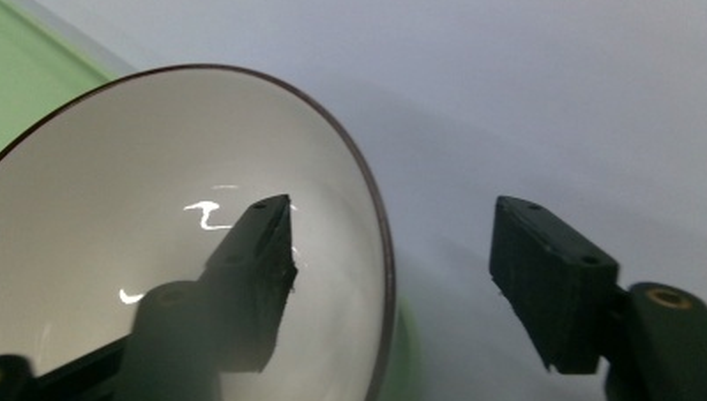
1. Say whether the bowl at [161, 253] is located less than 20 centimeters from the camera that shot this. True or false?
true
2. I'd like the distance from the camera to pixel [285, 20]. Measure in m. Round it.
0.19 meters
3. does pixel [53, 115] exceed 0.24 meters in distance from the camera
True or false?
false
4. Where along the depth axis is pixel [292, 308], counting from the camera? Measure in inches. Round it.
5 inches
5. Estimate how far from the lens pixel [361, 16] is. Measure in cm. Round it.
18 centimeters
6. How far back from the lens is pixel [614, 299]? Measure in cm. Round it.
7 centimeters
